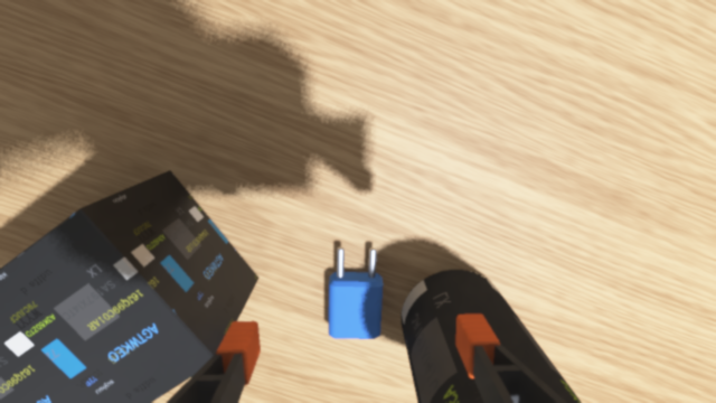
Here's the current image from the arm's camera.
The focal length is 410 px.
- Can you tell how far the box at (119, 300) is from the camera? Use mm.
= 168
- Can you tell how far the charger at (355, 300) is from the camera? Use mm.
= 242
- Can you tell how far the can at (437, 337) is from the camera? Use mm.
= 197
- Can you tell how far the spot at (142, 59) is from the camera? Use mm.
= 223
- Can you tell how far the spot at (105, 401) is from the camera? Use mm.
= 180
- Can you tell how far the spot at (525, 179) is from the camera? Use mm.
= 243
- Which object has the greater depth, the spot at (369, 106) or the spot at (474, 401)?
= spot at (369, 106)
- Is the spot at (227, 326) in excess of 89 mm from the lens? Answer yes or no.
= Yes.
